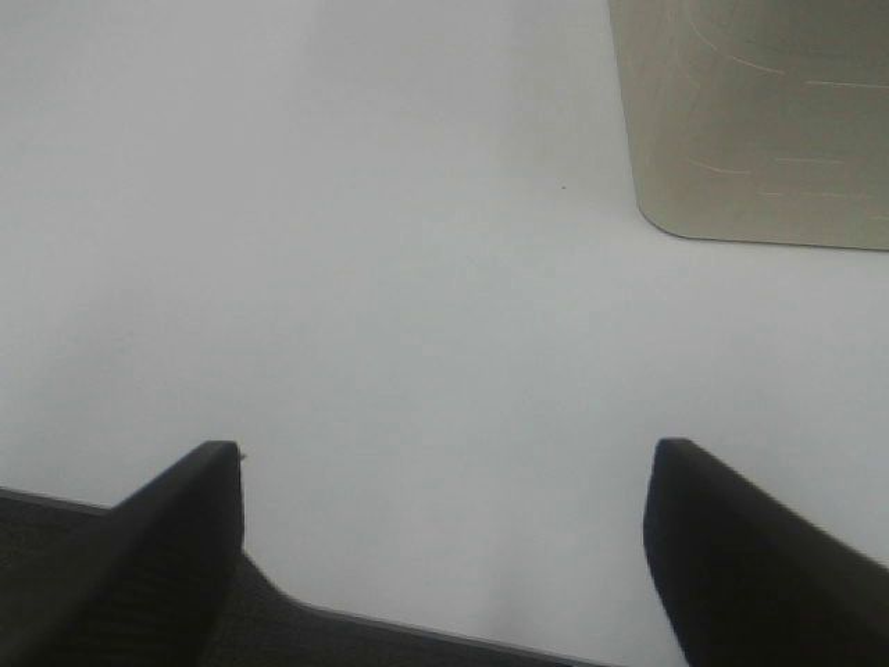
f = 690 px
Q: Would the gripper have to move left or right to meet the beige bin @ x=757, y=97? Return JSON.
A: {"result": "right"}
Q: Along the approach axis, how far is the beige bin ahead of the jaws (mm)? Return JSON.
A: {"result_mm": 224}
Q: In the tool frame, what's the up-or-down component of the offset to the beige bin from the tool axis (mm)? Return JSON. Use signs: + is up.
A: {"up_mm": 49}
